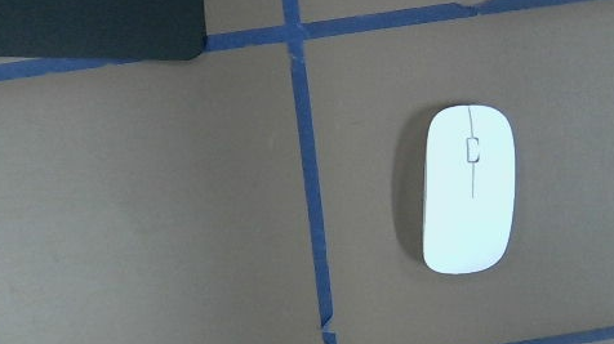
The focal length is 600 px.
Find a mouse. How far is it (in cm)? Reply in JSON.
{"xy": [468, 152], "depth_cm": 37.5}
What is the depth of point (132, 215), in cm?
39.2
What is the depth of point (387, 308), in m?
0.421
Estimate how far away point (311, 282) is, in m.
0.412
